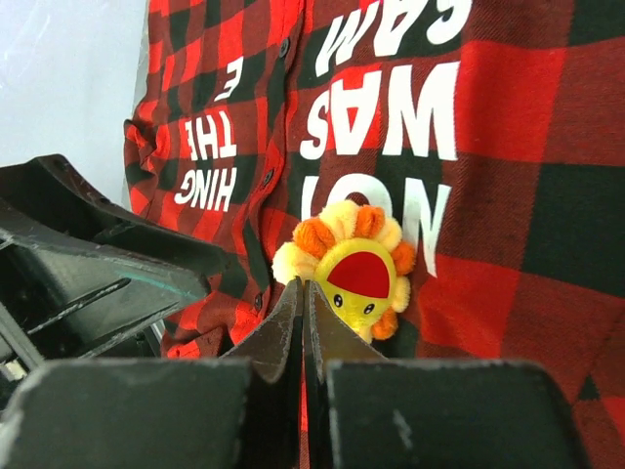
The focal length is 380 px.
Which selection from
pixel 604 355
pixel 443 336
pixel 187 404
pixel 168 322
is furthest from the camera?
pixel 168 322

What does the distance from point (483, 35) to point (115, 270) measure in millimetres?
178

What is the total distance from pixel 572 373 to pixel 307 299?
0.281 feet

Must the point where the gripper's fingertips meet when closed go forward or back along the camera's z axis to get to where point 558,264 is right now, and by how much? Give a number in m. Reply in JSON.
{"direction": "back", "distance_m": 0.027}

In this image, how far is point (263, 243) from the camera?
24.3cm

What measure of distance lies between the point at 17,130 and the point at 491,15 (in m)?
0.640

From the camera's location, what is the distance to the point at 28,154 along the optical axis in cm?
55.9

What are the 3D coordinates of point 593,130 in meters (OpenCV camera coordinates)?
(0.088, -0.033, 0.117)

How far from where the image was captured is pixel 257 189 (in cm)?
26.3

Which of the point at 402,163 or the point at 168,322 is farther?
the point at 168,322

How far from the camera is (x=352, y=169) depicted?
183 mm

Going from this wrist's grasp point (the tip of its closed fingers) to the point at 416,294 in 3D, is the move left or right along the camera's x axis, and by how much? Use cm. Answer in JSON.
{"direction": "right", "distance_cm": 4.6}

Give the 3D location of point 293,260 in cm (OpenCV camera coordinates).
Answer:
(-0.7, 0.9, 14.7)

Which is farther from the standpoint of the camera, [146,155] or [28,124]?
[28,124]

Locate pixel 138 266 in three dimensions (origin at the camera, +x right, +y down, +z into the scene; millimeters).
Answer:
(-79, 14, 174)

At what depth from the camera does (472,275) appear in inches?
5.61

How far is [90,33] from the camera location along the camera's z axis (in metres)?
0.549

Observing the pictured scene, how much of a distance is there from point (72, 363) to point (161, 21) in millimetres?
491

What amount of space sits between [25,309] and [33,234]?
3.5 cm

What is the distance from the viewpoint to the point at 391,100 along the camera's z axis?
0.165 metres

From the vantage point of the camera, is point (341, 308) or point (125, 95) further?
point (125, 95)

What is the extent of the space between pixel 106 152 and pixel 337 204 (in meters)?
0.586

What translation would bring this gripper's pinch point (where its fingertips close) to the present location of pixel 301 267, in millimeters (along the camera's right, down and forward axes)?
(-2, -9, -2)

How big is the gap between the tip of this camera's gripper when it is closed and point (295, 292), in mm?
24

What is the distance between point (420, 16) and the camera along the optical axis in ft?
0.514

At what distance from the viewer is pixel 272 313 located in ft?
0.351

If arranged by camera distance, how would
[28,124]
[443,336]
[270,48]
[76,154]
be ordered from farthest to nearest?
[76,154], [28,124], [270,48], [443,336]
